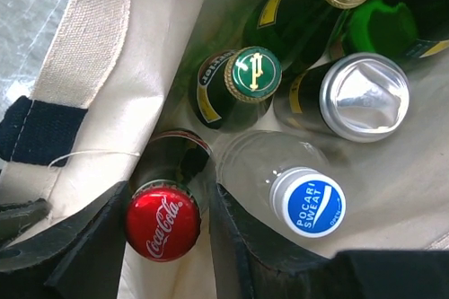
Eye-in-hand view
Prompt: Suppose you skip the red-capped Coca-Cola bottle located at (168,183) except when it is farther from the camera than the Pocari Sweat bottle located at (272,171). Do you skip the red-capped Coca-Cola bottle located at (168,183)? Return JSON.
Response: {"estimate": "yes"}

Prompt: Which sideways nudge to the green-and-gold cap located at (251,69) is the risky one with the red-capped Coca-Cola bottle located at (168,183) nearby, right or left from the camera's view? Return JSON.
Response: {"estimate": "left"}

Prompt: To help a person at the camera spot the green-and-gold cap located at (251,69), should I tell them it's left or right of the red-capped Coca-Cola bottle located at (168,183)? Return JSON.
Response: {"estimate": "right"}

